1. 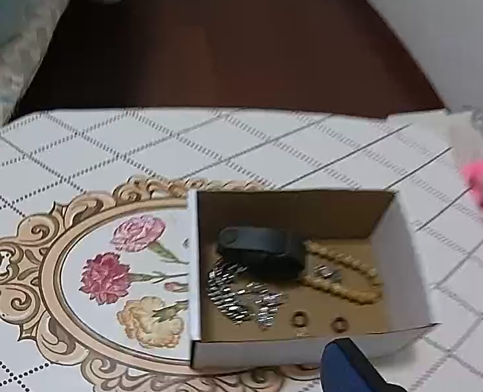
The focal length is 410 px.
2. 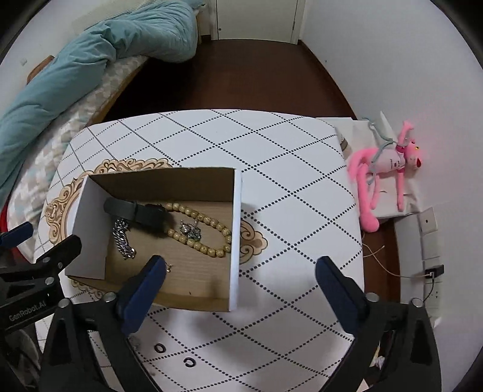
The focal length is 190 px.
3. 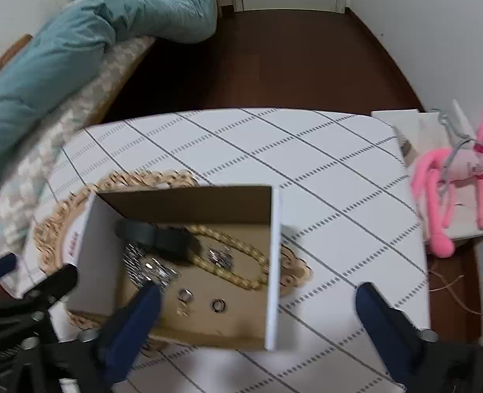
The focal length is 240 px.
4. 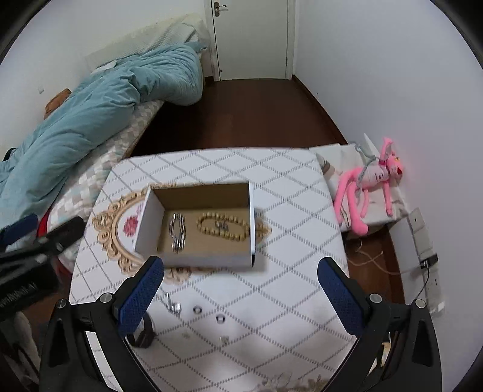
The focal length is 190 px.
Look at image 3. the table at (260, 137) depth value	30 centimetres
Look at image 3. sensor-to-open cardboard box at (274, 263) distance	16 centimetres
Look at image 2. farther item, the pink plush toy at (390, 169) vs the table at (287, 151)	the pink plush toy
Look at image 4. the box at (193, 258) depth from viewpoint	25 centimetres
